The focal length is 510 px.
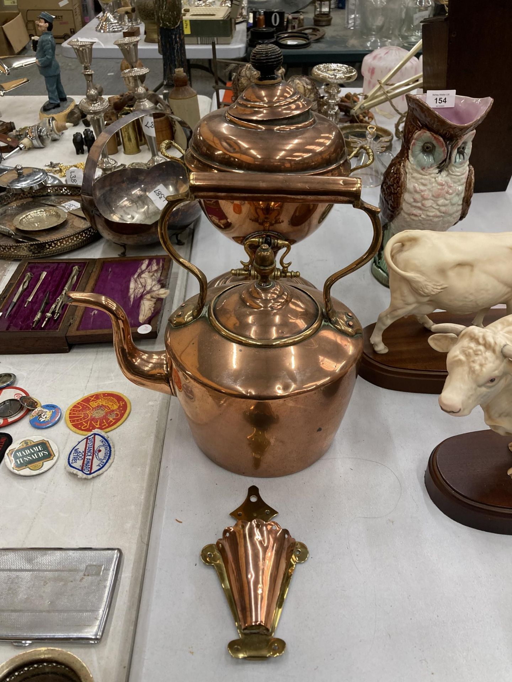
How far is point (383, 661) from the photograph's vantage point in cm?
62

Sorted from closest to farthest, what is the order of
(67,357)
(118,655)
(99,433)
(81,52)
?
1. (118,655)
2. (99,433)
3. (67,357)
4. (81,52)

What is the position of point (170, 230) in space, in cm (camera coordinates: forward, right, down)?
(132, -22, -28)

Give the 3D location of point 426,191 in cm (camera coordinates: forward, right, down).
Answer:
(97, 32, -28)

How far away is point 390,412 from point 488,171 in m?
0.96

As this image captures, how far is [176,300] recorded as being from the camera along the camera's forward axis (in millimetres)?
1163

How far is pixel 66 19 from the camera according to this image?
3.90 metres

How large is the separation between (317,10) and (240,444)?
12.1ft

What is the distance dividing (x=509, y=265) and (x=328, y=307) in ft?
1.05

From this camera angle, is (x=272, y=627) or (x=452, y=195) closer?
(x=272, y=627)

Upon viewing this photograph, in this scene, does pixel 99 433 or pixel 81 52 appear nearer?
pixel 99 433

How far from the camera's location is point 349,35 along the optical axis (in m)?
3.27

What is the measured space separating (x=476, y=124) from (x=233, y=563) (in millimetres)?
823

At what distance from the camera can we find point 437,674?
61 cm

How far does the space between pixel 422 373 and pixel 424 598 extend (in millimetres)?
381

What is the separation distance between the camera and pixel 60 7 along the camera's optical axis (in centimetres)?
381

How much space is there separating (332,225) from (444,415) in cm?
69

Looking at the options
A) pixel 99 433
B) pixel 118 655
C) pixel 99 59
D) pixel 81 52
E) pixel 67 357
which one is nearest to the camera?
pixel 118 655

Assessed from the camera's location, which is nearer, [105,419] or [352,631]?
[352,631]

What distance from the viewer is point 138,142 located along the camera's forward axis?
1844 millimetres

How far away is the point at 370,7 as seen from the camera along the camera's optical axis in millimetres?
3041

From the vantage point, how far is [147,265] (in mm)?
1212

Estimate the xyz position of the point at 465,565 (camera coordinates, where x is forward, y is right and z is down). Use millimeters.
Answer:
(713, 292, 312)
